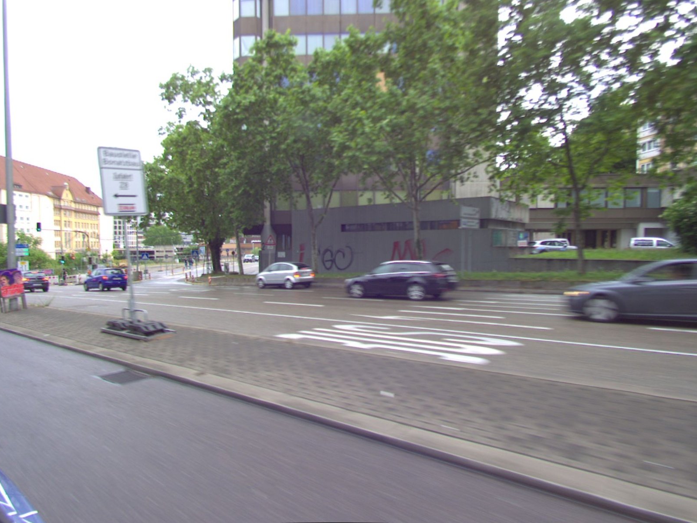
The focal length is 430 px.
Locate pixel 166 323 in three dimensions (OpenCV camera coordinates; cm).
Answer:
(-451, 149, 1068)

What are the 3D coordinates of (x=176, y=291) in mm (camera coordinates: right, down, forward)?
(-11462, 1915, 28619)

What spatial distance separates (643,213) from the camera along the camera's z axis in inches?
1572

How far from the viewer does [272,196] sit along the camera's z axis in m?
31.4

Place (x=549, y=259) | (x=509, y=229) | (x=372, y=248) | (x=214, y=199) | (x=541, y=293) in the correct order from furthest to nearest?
(x=214, y=199), (x=372, y=248), (x=509, y=229), (x=549, y=259), (x=541, y=293)

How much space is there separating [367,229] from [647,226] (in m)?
26.6

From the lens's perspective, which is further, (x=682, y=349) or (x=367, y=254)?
(x=367, y=254)

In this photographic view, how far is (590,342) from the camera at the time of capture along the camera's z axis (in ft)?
23.4

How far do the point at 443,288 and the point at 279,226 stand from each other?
27.6 metres

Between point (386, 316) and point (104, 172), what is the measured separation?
7.19 meters

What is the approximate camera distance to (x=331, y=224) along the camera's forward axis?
115ft

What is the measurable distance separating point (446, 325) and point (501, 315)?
2864 millimetres

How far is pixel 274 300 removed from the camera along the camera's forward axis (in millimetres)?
18088

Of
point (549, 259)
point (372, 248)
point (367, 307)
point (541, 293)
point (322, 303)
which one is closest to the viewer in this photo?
point (367, 307)

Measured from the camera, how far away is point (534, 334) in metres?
8.07

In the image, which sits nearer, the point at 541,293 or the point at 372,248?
the point at 541,293

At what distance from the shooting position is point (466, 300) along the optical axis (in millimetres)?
16370

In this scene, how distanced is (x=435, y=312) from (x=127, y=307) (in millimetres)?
10893

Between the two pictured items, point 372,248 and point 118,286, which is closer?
point 118,286

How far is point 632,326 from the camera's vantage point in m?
9.20

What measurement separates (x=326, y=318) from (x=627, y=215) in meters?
39.1

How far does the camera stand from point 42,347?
8.35 meters

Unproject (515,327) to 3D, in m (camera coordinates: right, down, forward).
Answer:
(3.43, 1.32, 9.03)
